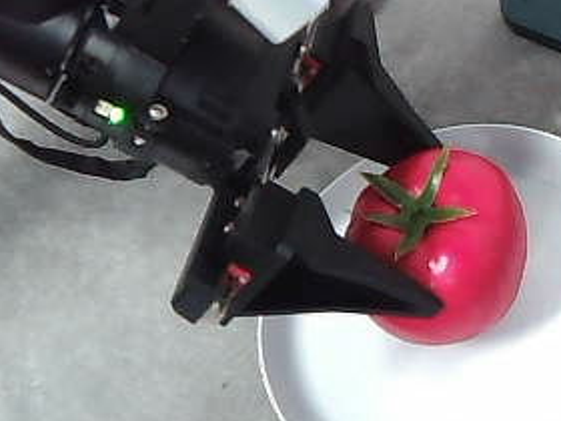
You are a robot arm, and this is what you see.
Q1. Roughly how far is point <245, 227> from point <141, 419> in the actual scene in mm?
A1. 186 mm

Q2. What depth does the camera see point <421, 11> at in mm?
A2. 510 mm

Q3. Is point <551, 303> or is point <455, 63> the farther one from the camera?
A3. point <455, 63>

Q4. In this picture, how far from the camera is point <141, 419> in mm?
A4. 447 mm

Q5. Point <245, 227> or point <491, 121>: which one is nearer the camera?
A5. point <245, 227>

